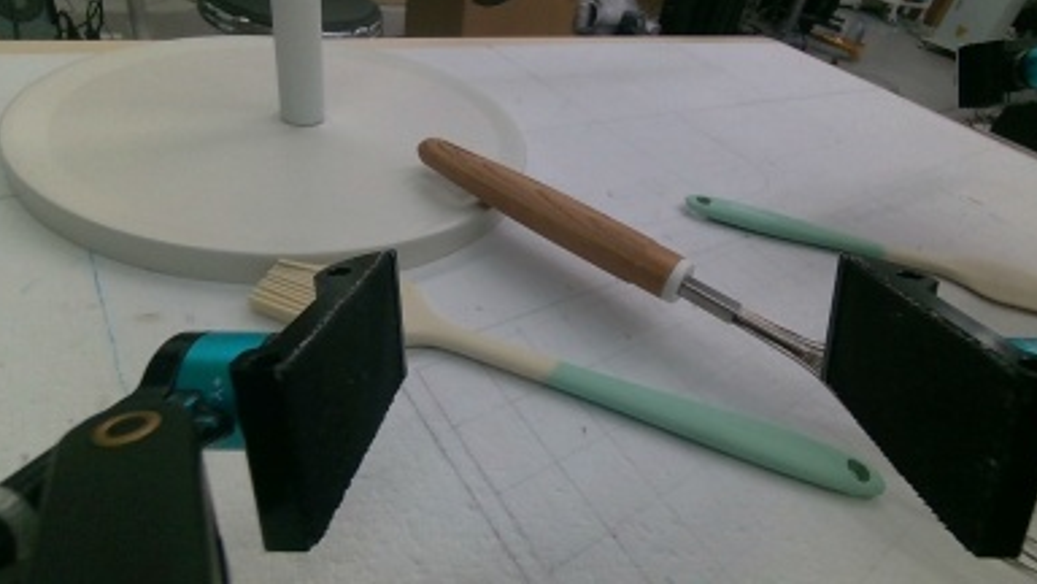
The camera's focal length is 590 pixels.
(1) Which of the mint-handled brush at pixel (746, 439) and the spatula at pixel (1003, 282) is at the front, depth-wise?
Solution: the mint-handled brush
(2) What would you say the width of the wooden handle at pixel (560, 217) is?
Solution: 17 mm
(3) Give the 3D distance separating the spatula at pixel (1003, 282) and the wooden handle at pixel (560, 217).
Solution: 257 mm
